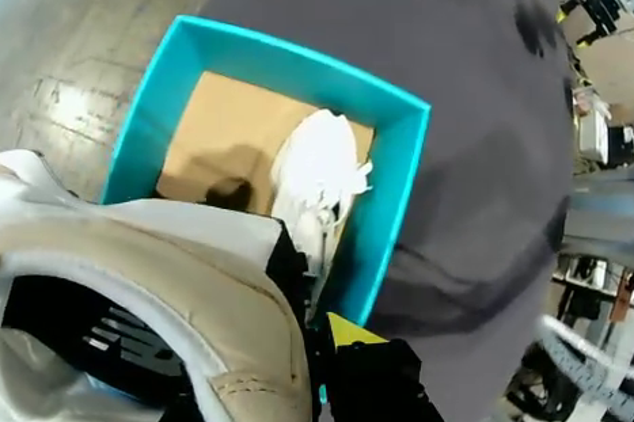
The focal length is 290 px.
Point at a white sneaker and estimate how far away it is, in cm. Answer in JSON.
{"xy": [318, 177], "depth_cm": 32.5}
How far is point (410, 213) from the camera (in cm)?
44.7
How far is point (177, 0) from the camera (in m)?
1.061
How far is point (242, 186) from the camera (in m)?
0.392
